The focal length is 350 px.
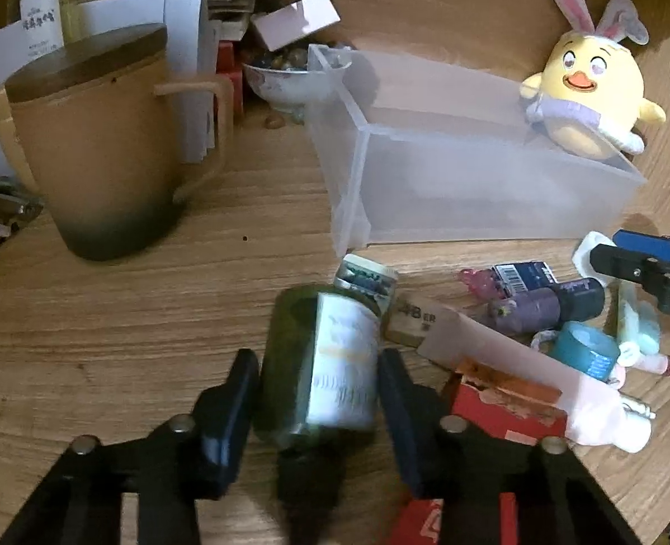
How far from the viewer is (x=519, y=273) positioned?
190 mm

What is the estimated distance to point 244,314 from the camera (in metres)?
0.160

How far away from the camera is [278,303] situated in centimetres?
11.7

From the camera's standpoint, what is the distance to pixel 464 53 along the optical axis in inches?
14.14

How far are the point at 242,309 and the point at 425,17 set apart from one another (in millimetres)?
388

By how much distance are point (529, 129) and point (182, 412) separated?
41.1 centimetres

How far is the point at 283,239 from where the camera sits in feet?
0.643

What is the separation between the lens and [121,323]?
0.146 metres

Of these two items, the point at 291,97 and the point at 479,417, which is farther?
the point at 291,97

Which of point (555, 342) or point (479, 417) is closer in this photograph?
point (479, 417)

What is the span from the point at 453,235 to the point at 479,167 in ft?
0.177

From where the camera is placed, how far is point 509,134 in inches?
12.80

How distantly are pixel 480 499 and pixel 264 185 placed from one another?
21.9 centimetres

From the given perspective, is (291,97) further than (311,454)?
Yes

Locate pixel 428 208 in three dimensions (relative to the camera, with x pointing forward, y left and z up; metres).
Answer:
(0.180, -0.051, 0.035)

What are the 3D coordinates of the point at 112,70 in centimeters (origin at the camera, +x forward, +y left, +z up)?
(10.0, 8.9, 8.2)

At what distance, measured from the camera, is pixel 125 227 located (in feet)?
0.512

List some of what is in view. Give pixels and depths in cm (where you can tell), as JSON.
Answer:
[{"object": "wood-grain desk", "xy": [96, 313], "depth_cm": 14.7}, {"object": "dark green glass bottle", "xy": [325, 369]}, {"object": "torn red foil packet", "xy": [499, 403], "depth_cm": 11.4}]
